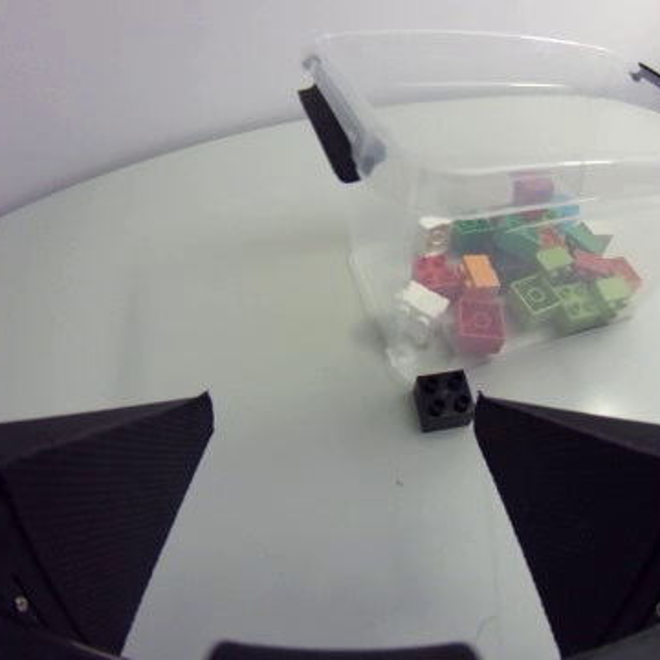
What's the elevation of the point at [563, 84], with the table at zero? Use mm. 141
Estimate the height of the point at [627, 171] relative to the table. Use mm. 175
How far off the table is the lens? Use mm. 245
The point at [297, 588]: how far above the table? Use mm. 0
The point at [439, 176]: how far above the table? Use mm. 176
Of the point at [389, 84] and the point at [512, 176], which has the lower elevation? point at [389, 84]
